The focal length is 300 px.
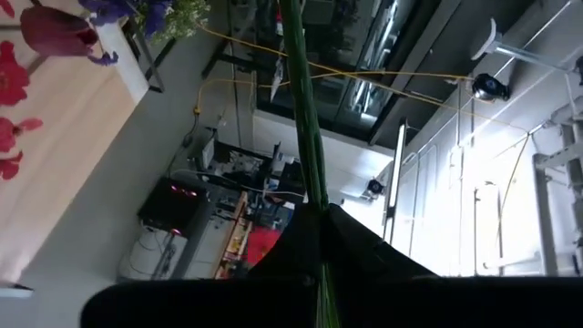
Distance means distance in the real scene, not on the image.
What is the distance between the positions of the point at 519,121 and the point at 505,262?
132.4 cm

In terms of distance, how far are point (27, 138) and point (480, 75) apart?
388.4 cm

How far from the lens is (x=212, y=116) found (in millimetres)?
3816

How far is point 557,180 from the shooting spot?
2.09 meters

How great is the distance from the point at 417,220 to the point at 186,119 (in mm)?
3110

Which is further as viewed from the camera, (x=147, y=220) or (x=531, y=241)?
(x=147, y=220)

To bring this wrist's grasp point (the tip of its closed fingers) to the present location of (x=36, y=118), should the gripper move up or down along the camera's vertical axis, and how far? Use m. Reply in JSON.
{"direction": "up", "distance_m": 0.078}

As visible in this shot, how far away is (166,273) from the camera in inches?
119.86

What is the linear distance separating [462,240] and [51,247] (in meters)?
3.41

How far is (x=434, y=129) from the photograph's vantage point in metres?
4.25

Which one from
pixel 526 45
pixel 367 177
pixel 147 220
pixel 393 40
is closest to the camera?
pixel 147 220

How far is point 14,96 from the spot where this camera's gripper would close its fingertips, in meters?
0.21

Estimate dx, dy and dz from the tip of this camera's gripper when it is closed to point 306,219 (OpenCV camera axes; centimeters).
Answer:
(-0.8, -0.2, -2.0)

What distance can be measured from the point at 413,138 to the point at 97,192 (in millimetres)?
4307

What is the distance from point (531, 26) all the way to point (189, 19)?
12.503ft

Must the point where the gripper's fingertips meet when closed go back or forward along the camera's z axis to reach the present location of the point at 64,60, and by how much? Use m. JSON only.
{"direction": "forward", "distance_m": 0.289}

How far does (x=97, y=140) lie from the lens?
50.5 cm

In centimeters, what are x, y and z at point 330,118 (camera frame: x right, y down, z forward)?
(56.7, -78.0, 511.0)

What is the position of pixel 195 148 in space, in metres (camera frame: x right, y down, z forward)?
(-1.246, -0.197, 3.611)

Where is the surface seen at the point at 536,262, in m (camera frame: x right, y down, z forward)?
(1.730, 0.716, 2.122)

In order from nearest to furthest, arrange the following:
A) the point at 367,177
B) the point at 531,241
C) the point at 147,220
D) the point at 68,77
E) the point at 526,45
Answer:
1. the point at 68,77
2. the point at 531,241
3. the point at 147,220
4. the point at 526,45
5. the point at 367,177

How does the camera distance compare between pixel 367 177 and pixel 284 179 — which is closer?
pixel 284 179

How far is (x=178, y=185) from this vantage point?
2.98m

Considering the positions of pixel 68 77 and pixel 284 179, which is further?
pixel 284 179

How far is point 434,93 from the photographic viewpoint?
4.21 metres

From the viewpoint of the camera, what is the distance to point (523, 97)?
2828 millimetres

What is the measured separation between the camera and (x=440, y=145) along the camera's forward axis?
397.9 cm
